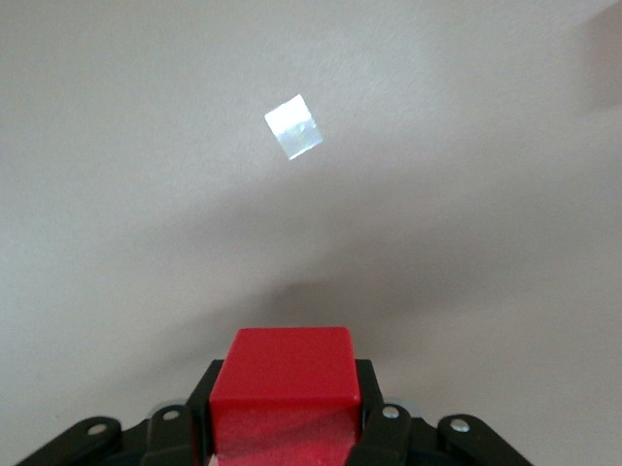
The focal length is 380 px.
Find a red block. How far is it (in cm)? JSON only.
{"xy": [286, 397], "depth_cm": 12.2}
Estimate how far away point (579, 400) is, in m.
0.257
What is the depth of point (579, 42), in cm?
20.6
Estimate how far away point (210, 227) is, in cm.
22.3
